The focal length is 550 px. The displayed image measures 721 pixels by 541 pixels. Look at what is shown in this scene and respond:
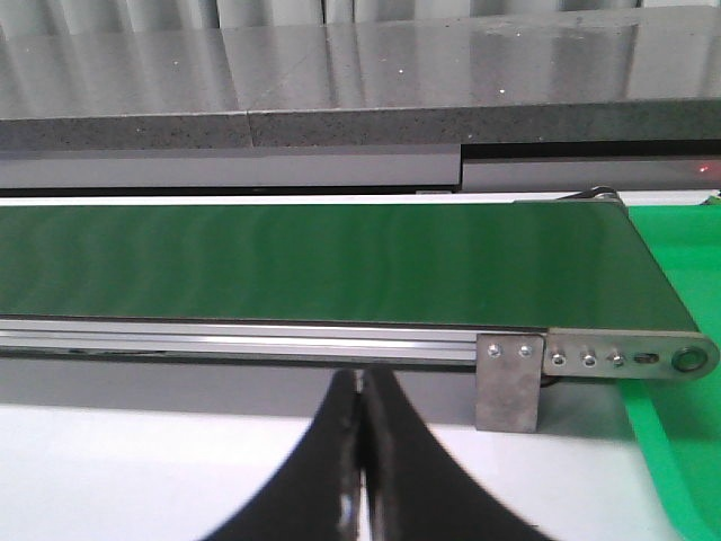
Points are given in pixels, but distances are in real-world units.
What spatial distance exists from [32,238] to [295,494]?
425 millimetres

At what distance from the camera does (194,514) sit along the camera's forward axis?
0.289 m

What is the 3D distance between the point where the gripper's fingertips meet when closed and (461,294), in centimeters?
20.6

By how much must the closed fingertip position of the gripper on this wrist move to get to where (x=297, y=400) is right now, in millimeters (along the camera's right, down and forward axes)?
(-44, 60, 239)

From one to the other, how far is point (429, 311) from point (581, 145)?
14.07 inches

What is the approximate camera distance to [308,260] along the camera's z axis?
0.361m

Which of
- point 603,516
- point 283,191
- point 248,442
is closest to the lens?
point 603,516

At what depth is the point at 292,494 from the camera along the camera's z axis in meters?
0.071

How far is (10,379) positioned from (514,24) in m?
0.920

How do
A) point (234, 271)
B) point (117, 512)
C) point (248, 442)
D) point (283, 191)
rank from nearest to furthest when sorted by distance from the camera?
1. point (117, 512)
2. point (248, 442)
3. point (234, 271)
4. point (283, 191)

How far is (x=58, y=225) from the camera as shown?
434mm

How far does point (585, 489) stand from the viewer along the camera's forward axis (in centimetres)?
28.2

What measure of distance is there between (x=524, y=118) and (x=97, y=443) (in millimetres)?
454

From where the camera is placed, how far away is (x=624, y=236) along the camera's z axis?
360 mm

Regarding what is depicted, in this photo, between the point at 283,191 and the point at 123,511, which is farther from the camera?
the point at 283,191

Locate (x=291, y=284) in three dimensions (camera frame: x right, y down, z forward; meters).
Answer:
(-0.045, 0.016, 0.338)

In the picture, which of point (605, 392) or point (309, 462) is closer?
point (309, 462)

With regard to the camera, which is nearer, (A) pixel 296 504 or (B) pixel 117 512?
(A) pixel 296 504

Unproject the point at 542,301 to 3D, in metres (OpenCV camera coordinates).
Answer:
(0.097, 0.023, 0.303)

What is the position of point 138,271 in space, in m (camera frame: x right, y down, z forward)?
(-0.150, 0.008, 0.366)

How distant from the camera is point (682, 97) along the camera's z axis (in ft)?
1.702

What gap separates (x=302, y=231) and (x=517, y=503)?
0.221 m

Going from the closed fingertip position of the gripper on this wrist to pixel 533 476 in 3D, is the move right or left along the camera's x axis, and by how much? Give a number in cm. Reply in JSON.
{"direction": "right", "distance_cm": 8.8}

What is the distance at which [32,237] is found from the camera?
0.420 meters

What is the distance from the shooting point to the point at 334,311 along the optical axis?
12.24 inches

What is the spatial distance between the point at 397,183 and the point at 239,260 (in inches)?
11.37

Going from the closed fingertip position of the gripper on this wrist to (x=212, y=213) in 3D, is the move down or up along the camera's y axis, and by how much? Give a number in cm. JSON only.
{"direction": "up", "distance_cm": 6.7}
